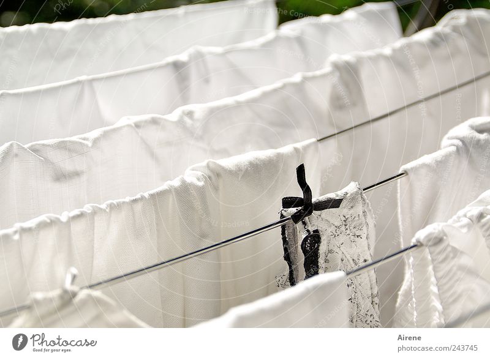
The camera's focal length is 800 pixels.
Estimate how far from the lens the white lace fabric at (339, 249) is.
By my estimate, the white lace fabric at (339, 249) is 1.064 m from the camera.

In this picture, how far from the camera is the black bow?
From where the picture was taken, the black bow is about 1.006 m away.

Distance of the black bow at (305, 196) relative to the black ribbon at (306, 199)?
Measured in 3D, the distance from the black ribbon at (306, 199) to the black bow at (305, 196) is 0.004 m.

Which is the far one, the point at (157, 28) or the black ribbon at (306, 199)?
Of the two, the point at (157, 28) and the black ribbon at (306, 199), the farther is the point at (157, 28).

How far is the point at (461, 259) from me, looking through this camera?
From the viewpoint of this photo, the point at (461, 259) is 0.973 m away.

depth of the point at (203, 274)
The camera sees the point at (203, 274) at a depth of 1.043 m.

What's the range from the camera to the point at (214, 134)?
Seen from the camera, the point at (214, 134) lies at a depth of 1.111 m.

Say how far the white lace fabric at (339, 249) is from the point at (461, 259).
The distance of the white lace fabric at (339, 249) from the point at (461, 259) is about 0.165 m.

